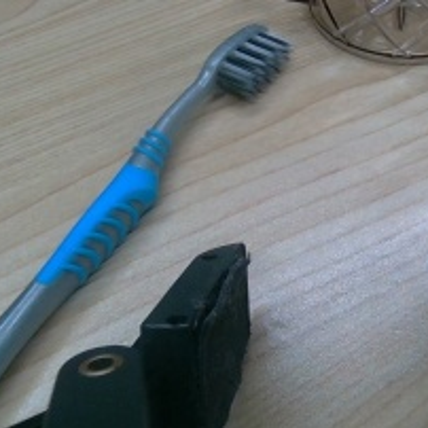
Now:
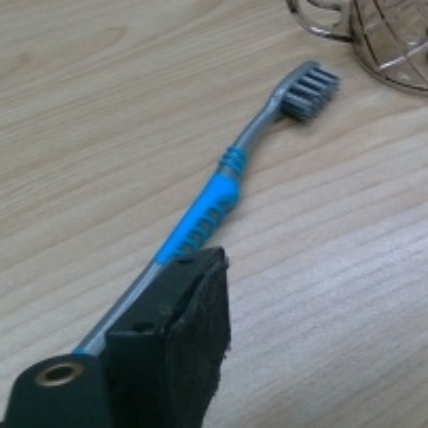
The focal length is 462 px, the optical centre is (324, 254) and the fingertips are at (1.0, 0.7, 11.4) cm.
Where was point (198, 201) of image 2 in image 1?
[99, 201]
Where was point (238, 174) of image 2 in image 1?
[157, 165]
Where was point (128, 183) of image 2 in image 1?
[24, 179]
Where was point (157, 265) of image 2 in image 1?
[40, 286]
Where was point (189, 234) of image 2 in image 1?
[85, 243]
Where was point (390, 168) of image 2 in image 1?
[352, 151]
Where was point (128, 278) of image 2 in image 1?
[6, 302]
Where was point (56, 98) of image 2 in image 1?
out of view
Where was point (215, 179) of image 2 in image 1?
[125, 171]
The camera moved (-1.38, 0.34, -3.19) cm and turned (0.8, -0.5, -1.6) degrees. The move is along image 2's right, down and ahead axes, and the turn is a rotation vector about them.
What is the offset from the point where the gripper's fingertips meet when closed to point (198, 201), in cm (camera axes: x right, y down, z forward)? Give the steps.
Match in image 1: (99, 201)
Lens distortion: small
Without the rotation = (99, 201) rotated by (-0.8, 0.5, 1.6) degrees = (106, 202)
Shift in x = 106 - 198 = -92 px
Pixels from centre = 106 - 324 = -218 px
Depth = (focal length × move right - pixels from centre × move ahead) / shift = (462 × (-1.38) - (-218) × (-3.19)) / (-92) = (-637.56 - 695.42) / (-92) = -1332.98 / (-92) = 14.5 cm
Right of the camera = (x - centre x) × depth / focal length = (198 - 324) × 14.5 / 462 = -4.0 cm
Down from the camera = (y - centre y) × depth / focal length = (201 - 254) × 14.5 / 462 = -1.7 cm
Offset = (right, down, depth) - fingertips = (-4.0, -1.7, 14.5) - (1.0, 0.7, 11.4) = (-5.0, -2.4, 3.1) cm
Would closing now pinch that exact spot? no
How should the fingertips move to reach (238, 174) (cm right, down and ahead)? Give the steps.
Match in image 1: (157, 165)
Lens distortion: small
Without the rotation = (157, 165) rotated by (-0.8, 0.5, 1.6) degrees = (164, 167)
Shift in x = 164 - 238 = -74 px
Pixels from centre = 164 - 324 = -160 px
Depth = (focal length × move right - pixels from centre × move ahead) / shift = (462 × (-1.38) - (-160) × (-3.19)) / (-74) = (-637.56 - 510.4) / (-74) = -1147.96 / (-74) = 15.5 cm
Right of the camera = (x - centre x) × depth / focal length = (238 - 324) × 15.5 / 462 = -2.9 cm
Down from the camera = (y - centre y) × depth / focal length = (174 - 254) × 15.5 / 462 = -2.7 cm
Offset = (right, down, depth) - fingertips = (-2.9, -2.7, 15.5) - (1.0, 0.7, 11.4) = (-3.9, -3.4, 4.1) cm
Would closing now pinch that exact spot? no
